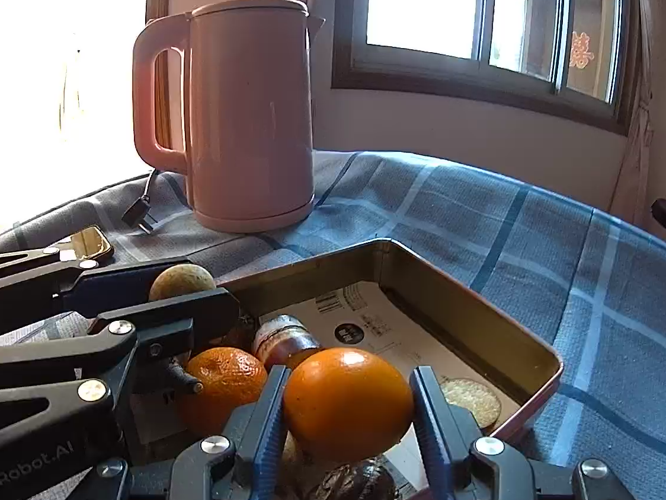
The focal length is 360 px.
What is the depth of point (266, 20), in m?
0.255
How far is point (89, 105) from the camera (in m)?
1.034
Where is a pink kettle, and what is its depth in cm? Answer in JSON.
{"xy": [243, 162], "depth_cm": 32.3}
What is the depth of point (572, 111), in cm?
136.6
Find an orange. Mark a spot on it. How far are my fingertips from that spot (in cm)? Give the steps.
Where the fingertips would meet: pixel (351, 381), depth ≈ 12.9 cm
Orange: pixel (349, 404), depth ≈ 9.1 cm
Forward = object depth - fingertip depth = 9.1 - 12.9 = -3.8 cm
Right of the fingertips ≈ -0.1 cm
Down from the fingertips ≈ -0.4 cm
Straight-line distance = √(forward² + right² + down²) = √((-3.8)² + (-0.1)² + (-0.4)²) = 3.8 cm
